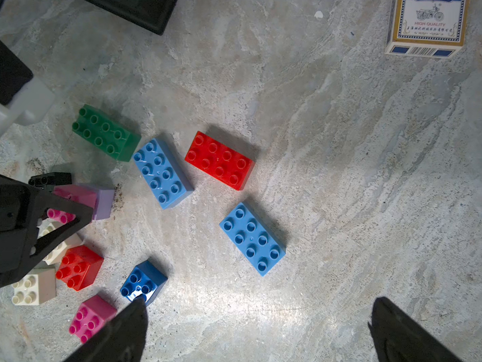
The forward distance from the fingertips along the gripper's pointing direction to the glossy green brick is 18 cm.
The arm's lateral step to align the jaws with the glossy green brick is 18 cm left.
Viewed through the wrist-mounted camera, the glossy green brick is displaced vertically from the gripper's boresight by 3 cm up.
